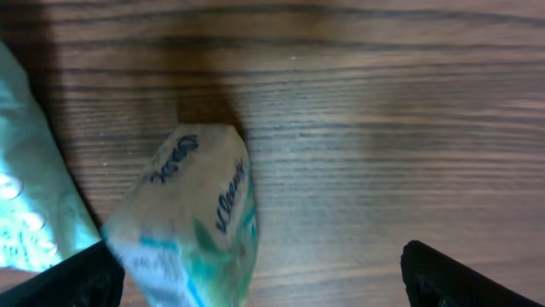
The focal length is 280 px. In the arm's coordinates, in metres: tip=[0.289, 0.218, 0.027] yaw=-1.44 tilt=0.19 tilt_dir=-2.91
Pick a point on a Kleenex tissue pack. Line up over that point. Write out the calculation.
Kleenex tissue pack: pixel (180, 234)
Where the gripper would land: (268, 187)
Gap right in the image ~ -0.020 m
Gap up in the image ~ 0.033 m, after correcting for the viewing angle (in raw pixels, the point is below the landing spot)
Image right, in the arm's axes = (cos(yaw), sin(yaw)) = (cos(-1.44), sin(-1.44)) = (0.130, -0.991)
Image up, in the arm's axes = (-sin(yaw), cos(yaw)) = (0.991, 0.130)
Move = gap right * image right + gap up * image up = -0.020 * (0.130, -0.991) + 0.033 * (0.991, 0.130) = (0.030, 0.024) m
New position = tip + move = (0.289, 0.218) + (0.030, 0.024) = (0.319, 0.242) m
Distance to move = sqrt(0.030**2 + 0.024**2) = 0.038 m
Already lined up (within 0.02 m)? 0.038 >= 0.02, so no
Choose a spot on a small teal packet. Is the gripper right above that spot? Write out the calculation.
Small teal packet: pixel (48, 229)
Where the gripper would land: (268, 187)
Gap right in the image ~ -0.084 m
Gap up in the image ~ 0.000 m
Image right, in the arm's axes = (cos(yaw), sin(yaw)) = (cos(-1.44), sin(-1.44)) = (0.130, -0.991)
Image up, in the arm's axes = (-sin(yaw), cos(yaw)) = (0.991, 0.130)
Move = gap right * image right + gap up * image up = -0.084 * (0.130, -0.991) + 0.000 * (0.991, 0.130) = (-0.011, 0.083) m
New position = tip + move = (0.289, 0.218) + (-0.011, 0.083) = (0.278, 0.301) m
Distance to move = sqrt((-0.011)**2 + 0.083**2) = 0.084 m
Lined up (within 0.02 m)? 0.084 >= 0.02, so no
